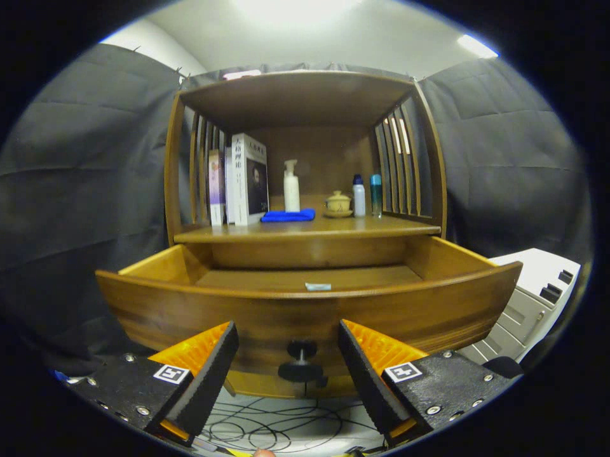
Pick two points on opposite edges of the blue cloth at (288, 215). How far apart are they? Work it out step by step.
True size ≈ 14.0 cm
Opposite edges: (262, 217), (314, 214)
Apparent size = √((314 − 262)² + (217 − 214)²) = 52 px
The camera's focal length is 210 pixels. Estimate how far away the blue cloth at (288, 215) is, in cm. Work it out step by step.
Depth = focal length × true size / apparent size = 210 × 14.0 / 52 = 56.5 cm
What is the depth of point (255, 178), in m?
0.544
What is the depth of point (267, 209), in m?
0.643
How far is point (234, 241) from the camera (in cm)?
37.3
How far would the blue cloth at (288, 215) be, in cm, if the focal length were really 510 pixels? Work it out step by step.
Depth = focal length × true size / apparent size = 510 × 14.0 / 52 = 137.3 cm
